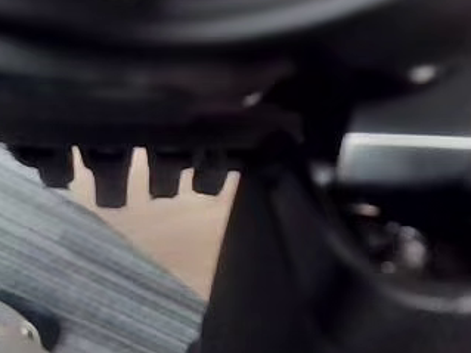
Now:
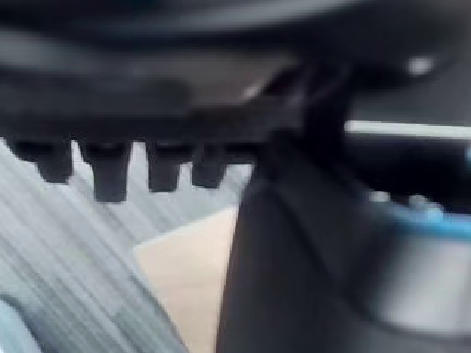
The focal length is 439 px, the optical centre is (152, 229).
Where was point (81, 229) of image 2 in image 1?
out of view
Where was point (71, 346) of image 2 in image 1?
[27, 279]
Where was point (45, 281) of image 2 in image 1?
out of view
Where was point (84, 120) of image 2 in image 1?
on the gripper
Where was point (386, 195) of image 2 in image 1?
moved
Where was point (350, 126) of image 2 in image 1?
moved
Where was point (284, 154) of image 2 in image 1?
on the gripper
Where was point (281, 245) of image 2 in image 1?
on the gripper
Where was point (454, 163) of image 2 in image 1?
on the gripper
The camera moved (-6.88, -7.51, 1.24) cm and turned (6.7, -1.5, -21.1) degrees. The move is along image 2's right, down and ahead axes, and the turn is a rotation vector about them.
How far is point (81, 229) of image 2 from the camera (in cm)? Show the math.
In image 1: out of view, so can't triangulate
Estimated depth: about 56.9 cm
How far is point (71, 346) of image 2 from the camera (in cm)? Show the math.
In image 1: (27, 279)
Lens distortion: small
With the camera's turn undone = (27, 279) rotated by (-6.7, 1.5, 21.1) degrees = (18, 283)
Parallax in y = 283 - 346 = -63 px
Pixels from centre = 283 - 229 = 54 px
Depth = (focal length * move down - pixels from centre * move ahead) / parallax = (439 * (-7.51) - 54 * 1.24) / (-63) = (-3296.89 - 66.96) / (-63) = -3363.85 / (-63) = 53.4 cm
